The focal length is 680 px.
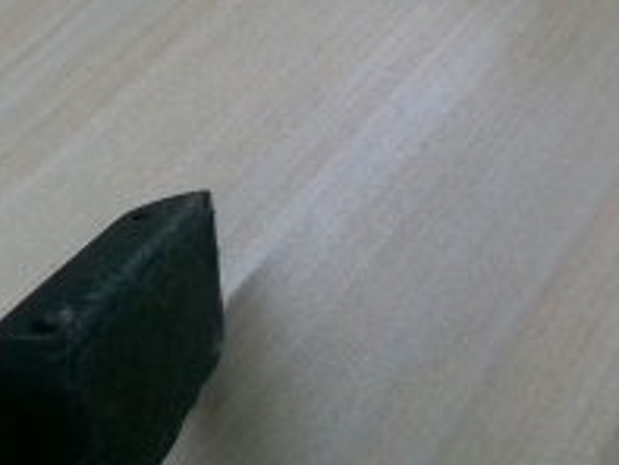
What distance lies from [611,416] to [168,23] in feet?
0.345

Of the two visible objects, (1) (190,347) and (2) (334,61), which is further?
(2) (334,61)

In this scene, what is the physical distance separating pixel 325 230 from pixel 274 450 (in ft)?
0.111

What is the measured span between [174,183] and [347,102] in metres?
0.033

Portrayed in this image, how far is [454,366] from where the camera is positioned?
0.099 meters

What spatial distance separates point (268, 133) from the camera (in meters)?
0.121

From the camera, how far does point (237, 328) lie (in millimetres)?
108

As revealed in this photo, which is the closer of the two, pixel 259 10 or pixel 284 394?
pixel 284 394

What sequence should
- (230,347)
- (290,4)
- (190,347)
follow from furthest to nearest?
(290,4) → (230,347) → (190,347)

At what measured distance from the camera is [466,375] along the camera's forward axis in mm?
99

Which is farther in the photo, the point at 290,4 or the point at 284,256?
the point at 290,4

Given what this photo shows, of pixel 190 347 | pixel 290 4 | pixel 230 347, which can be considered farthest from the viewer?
pixel 290 4

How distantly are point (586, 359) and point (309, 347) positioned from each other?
0.041 m

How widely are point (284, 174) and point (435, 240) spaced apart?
2.8 centimetres

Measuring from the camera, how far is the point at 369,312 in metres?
0.105

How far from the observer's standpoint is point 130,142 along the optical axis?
12.5cm

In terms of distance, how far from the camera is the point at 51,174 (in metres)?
0.124

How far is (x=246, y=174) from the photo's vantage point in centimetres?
11.9

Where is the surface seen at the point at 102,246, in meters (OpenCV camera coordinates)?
(-0.021, 0.001, 0.077)

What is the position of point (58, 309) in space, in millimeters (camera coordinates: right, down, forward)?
(-21, 7, 65)

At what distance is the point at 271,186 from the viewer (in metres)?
0.117

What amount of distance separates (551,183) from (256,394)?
0.187ft

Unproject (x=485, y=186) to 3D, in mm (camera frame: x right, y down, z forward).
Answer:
(29, -8, 111)
